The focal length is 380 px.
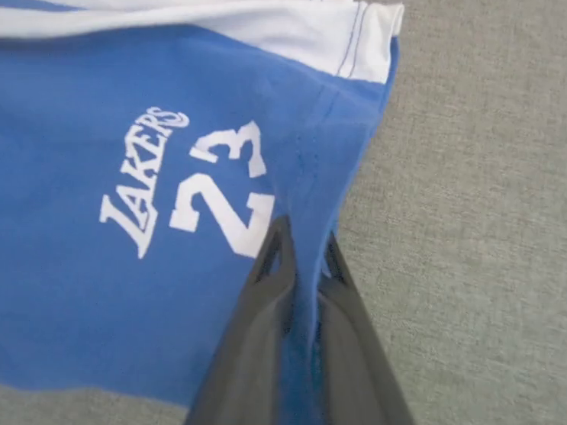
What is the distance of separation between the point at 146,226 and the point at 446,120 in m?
0.12

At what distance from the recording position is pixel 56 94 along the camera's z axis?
5.69 inches

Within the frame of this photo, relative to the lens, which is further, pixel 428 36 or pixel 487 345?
pixel 428 36

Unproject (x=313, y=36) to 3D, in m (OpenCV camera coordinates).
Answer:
(0.012, -0.069, 0.144)

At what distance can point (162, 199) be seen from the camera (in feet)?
0.43

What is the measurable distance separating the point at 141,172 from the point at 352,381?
0.10m

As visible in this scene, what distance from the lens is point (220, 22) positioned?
0.14m

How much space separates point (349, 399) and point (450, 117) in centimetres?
12.7

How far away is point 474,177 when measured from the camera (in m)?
0.15

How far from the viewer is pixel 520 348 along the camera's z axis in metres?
0.13

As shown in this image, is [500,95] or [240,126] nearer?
[240,126]

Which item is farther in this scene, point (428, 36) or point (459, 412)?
point (428, 36)

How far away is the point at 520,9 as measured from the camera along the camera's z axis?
163 mm

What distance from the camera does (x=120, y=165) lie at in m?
0.14

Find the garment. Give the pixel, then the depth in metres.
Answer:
(26, 171), 0.140 metres

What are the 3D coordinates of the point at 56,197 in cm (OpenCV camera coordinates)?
(-8.2, -0.6, 13.7)

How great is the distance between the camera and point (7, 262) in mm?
134

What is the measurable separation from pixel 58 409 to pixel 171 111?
119mm
